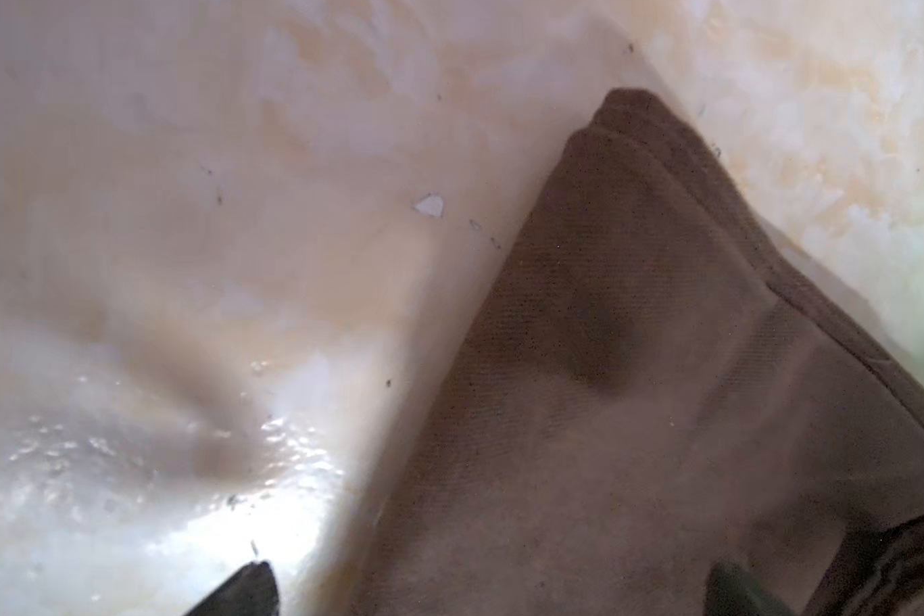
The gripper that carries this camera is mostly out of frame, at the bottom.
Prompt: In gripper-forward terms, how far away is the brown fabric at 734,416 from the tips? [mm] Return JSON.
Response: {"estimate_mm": 74}

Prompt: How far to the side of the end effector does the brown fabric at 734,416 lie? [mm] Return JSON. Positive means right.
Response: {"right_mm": 91}

